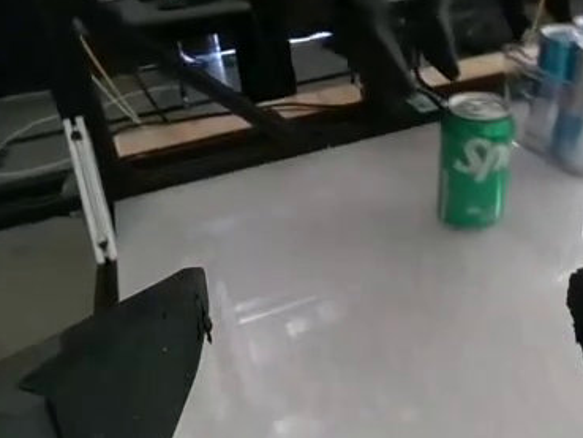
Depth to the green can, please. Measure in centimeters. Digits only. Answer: 45.3
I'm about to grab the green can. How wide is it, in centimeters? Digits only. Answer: 6.2
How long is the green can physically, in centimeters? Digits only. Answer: 12.6
